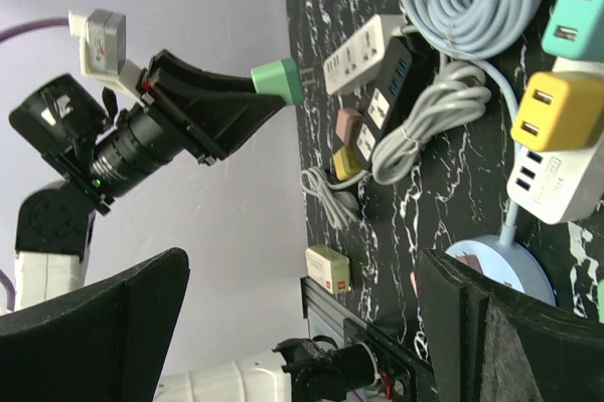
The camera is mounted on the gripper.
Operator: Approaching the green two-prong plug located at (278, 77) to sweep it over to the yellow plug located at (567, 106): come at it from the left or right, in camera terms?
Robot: left
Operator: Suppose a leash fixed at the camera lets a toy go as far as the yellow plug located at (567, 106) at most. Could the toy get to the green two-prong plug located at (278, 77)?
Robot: no
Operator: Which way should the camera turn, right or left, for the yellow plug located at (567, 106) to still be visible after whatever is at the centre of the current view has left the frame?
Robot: right
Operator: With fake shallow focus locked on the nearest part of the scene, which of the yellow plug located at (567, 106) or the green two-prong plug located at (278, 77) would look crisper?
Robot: the yellow plug
